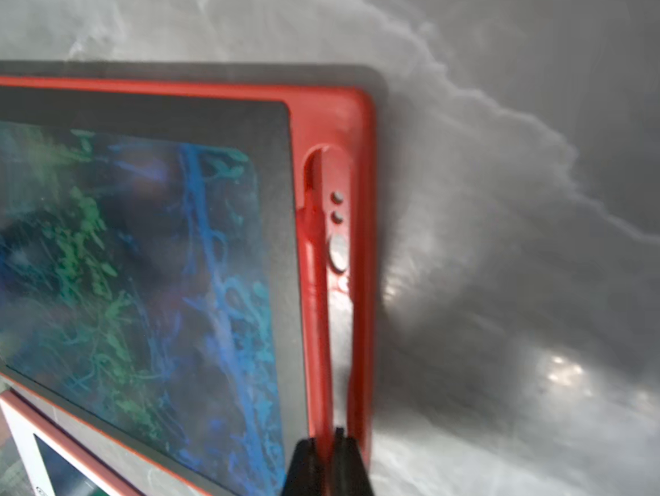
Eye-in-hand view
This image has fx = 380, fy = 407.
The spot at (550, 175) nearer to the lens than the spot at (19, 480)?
Yes.
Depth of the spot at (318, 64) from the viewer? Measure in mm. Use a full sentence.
The spot at (318, 64) is at a depth of 69 mm.
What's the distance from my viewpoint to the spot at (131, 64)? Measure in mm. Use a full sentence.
The distance between the camera and the spot at (131, 64) comes out to 84 mm.
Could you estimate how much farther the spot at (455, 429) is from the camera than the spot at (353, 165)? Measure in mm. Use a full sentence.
How much farther the spot at (455, 429) is than the spot at (353, 165) from the camera: 21 mm.
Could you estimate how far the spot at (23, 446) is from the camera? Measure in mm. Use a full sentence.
The image puts the spot at (23, 446) at a depth of 225 mm.
